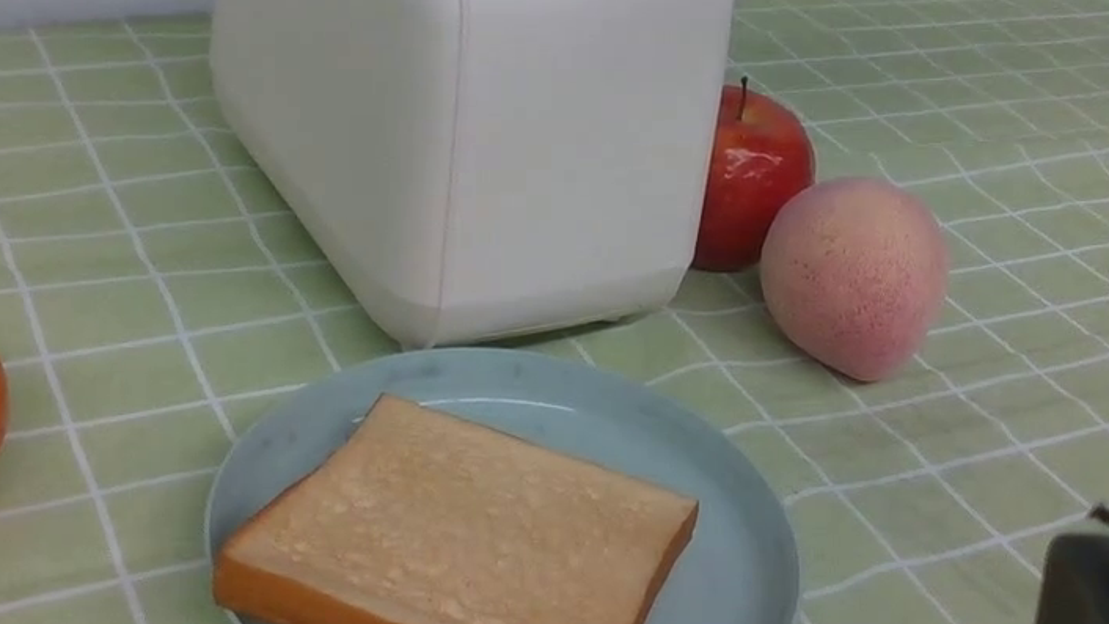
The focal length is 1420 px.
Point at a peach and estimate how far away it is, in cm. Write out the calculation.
Location: (852, 267)
Edge pixels: (811, 356), (895, 187)
Apparent size = √((895 - 811)² + (356 - 187)²) = 189 px
Physical size ≈ 7.5 cm
Depth = focal length × physical size / apparent size = 1420 × 7.5 / 189 = 56.3 cm
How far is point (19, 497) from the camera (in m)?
0.443
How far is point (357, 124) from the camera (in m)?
0.510
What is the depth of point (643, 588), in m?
0.406
